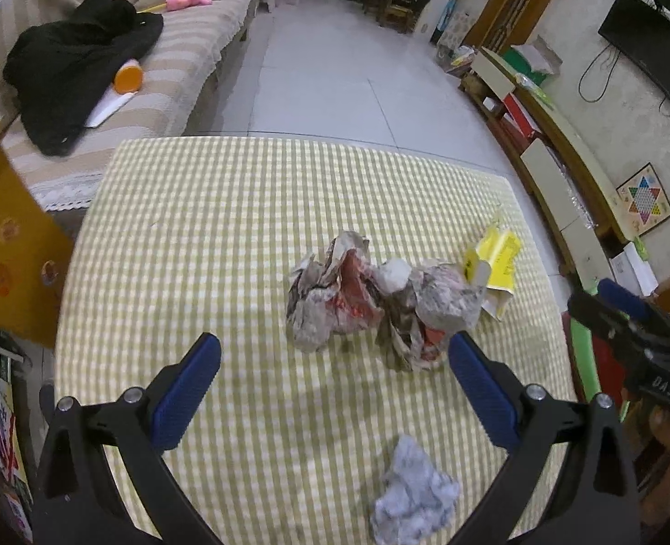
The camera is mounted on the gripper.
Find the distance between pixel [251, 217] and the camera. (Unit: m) 0.234 metres from the camera.
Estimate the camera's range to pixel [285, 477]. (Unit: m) Depth: 0.155 metres.
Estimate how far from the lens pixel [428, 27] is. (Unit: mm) I'd say 2005 millimetres.
